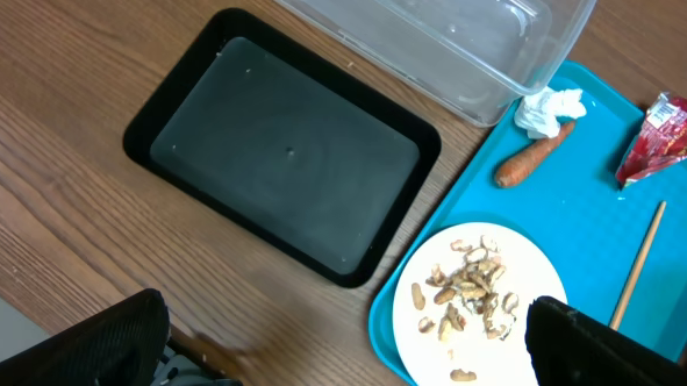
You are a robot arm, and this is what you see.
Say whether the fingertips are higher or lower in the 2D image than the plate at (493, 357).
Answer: higher
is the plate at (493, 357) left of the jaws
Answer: no
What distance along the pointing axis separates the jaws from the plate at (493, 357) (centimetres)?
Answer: 19.3
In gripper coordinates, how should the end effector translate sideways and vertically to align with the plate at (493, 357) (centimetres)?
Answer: right by 14.9 / down by 26.1
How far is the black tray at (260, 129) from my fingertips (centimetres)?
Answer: 32.9
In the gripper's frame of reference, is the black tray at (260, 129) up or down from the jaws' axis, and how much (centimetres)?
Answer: down by 5.8
